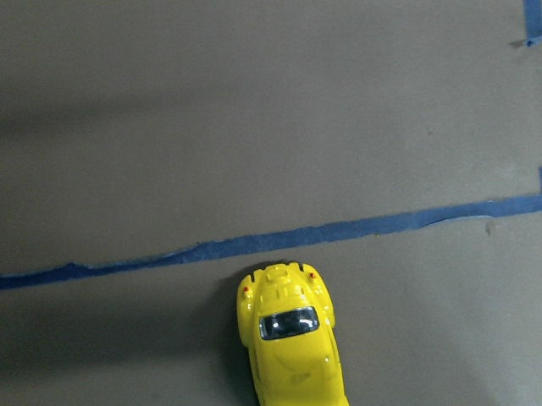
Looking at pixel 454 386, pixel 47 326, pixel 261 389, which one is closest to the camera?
pixel 261 389

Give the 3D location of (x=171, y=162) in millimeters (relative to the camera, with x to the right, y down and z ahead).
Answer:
(-50, -19, 194)

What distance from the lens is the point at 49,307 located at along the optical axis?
0.640 feet

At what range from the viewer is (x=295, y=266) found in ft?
0.631

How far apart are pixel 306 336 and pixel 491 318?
116 millimetres

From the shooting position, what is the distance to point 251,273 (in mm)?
201

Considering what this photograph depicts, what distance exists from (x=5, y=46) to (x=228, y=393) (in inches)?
8.01

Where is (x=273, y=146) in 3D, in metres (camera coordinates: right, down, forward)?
(0.001, -0.028, 0.198)

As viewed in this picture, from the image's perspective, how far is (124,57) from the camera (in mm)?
188

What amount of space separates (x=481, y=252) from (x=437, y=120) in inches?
2.97

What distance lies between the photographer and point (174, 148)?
0.636 feet

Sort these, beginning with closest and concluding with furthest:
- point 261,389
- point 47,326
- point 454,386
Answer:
point 261,389, point 47,326, point 454,386

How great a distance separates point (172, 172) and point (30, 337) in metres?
0.109

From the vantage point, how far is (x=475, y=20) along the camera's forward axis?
0.201m

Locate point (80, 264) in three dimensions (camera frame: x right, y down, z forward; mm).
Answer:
(-95, 31, 195)

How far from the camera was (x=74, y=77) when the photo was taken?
0.187m

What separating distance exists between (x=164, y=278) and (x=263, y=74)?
0.114 metres

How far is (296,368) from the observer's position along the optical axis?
16.8cm

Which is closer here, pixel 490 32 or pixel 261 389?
pixel 261 389

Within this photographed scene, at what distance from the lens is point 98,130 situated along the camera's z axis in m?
0.190

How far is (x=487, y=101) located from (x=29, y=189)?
23.6 centimetres

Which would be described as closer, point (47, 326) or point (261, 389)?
point (261, 389)
